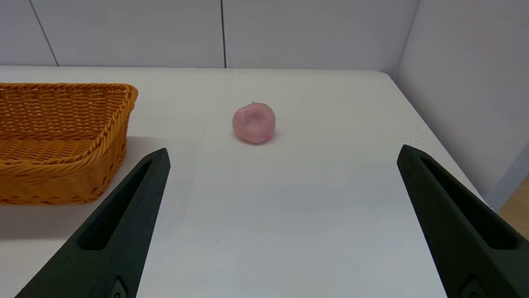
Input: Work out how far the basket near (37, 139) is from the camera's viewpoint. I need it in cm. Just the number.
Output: 45.7
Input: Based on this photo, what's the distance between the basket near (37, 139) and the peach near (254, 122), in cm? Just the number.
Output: 33.4
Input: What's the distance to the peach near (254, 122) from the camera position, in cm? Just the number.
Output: 45.0
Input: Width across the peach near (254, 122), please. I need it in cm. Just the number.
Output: 6.8
